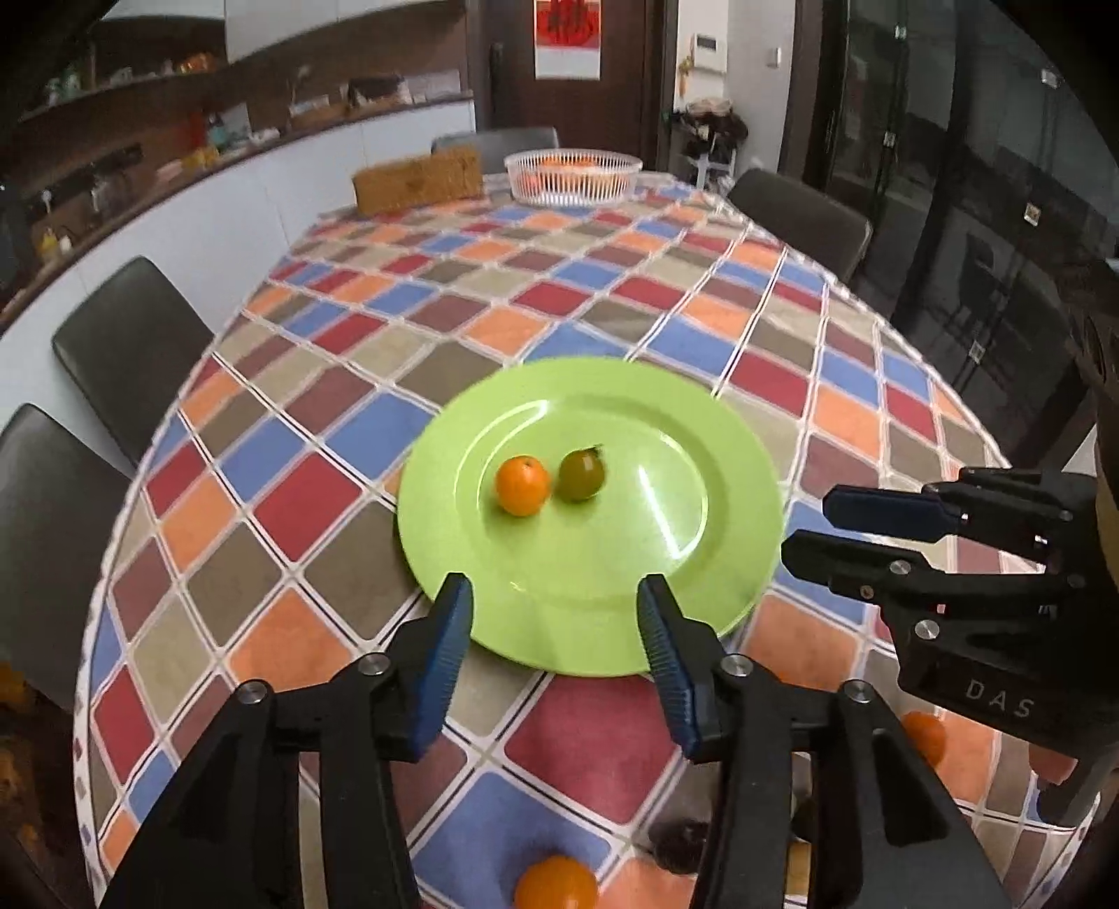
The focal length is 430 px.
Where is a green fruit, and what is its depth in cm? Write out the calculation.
Pixel: (580, 471)
Opposite edges: (575, 451), (584, 501)
Size in the image = sqrt((584 - 575)^2 + (501 - 451)^2) = 51 px
Actual size: about 2.7 cm
Distance from the camera = focal length * actual size / size in the image = 430 * 2.7 / 51 = 22.8 cm
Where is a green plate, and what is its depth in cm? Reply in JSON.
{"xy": [685, 506], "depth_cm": 24.1}
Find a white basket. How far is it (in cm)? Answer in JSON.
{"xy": [542, 178], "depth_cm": 63.9}
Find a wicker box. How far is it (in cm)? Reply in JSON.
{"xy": [445, 175], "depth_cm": 65.3}
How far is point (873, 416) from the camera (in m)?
0.305
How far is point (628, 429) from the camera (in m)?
0.279
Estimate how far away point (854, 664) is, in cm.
17.7
